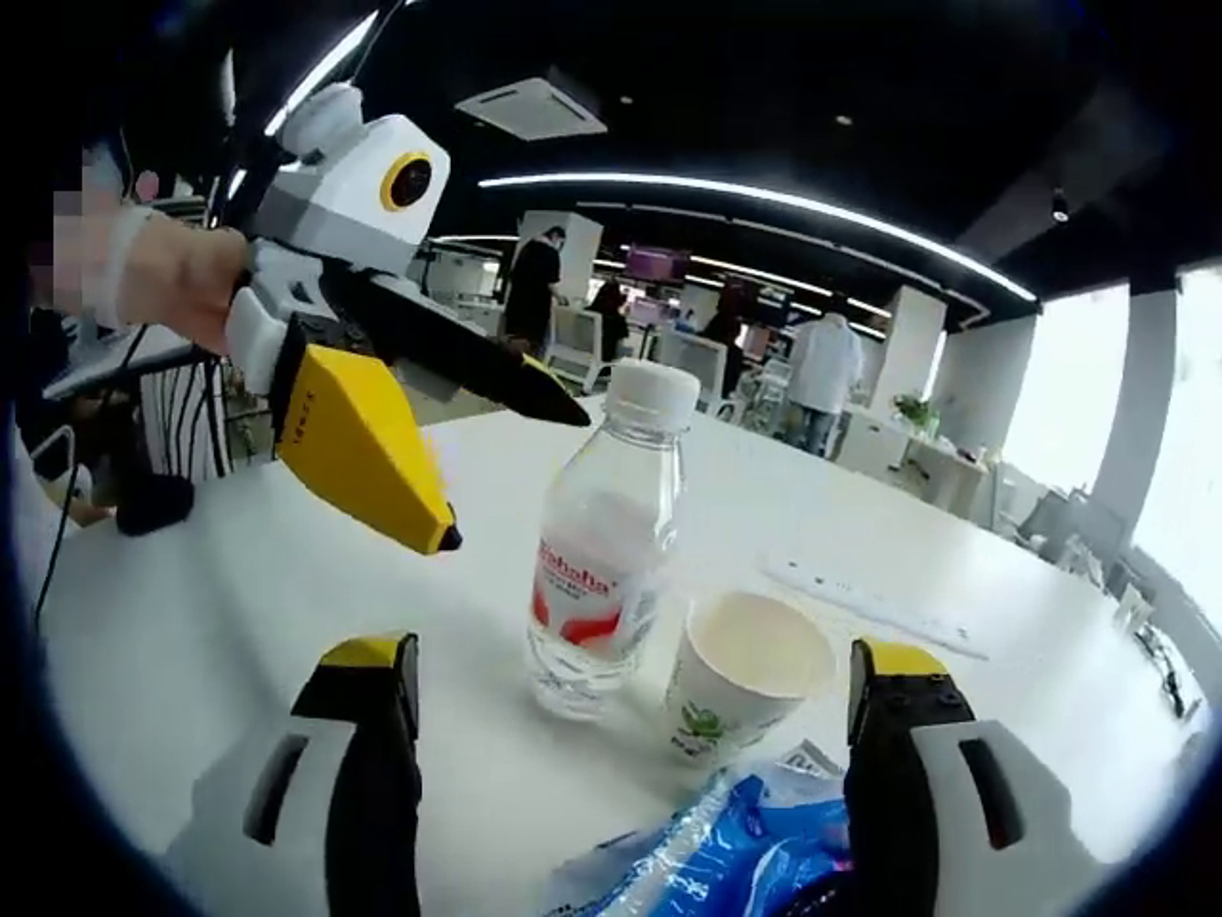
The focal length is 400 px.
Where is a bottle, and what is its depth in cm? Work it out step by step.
Position in the image: (613, 501)
Edge pixels: (543, 529), (671, 549)
Size in the image = √((671 − 543)² + (549 − 529)²) = 130 px
Actual size ≈ 4.8 cm
Distance from the camera = focal length × actual size / size in the image = 400 × 4.8 / 130 = 14.8 cm
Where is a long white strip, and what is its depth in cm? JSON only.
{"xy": [753, 191], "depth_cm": 312.1}
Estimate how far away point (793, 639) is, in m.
0.172
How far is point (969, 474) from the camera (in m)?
2.333
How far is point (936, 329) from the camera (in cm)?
396.1
